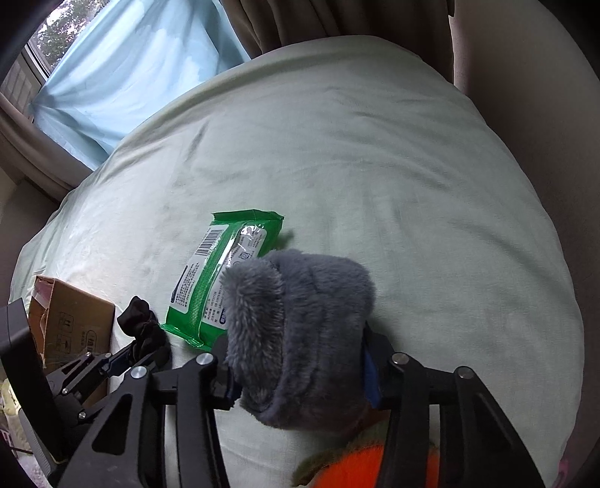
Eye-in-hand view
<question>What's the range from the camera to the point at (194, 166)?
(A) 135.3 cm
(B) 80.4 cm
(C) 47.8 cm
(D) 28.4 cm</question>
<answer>(D)</answer>
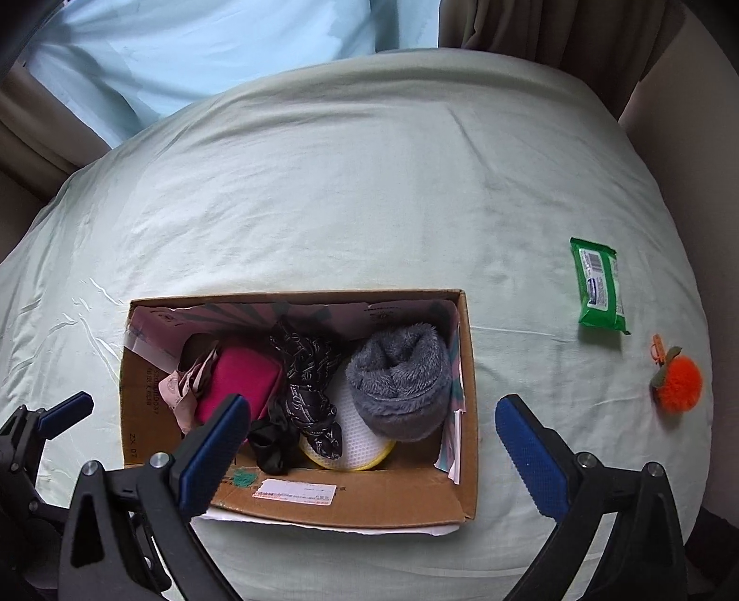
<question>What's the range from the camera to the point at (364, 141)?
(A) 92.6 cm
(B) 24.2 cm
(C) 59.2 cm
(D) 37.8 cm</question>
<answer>(D)</answer>
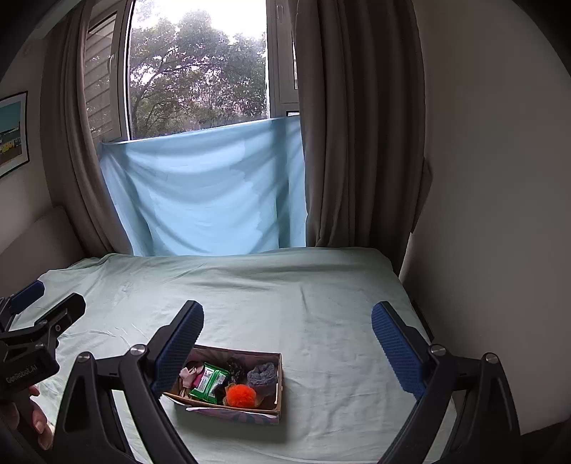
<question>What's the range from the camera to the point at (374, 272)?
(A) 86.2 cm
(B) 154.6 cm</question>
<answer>(A)</answer>
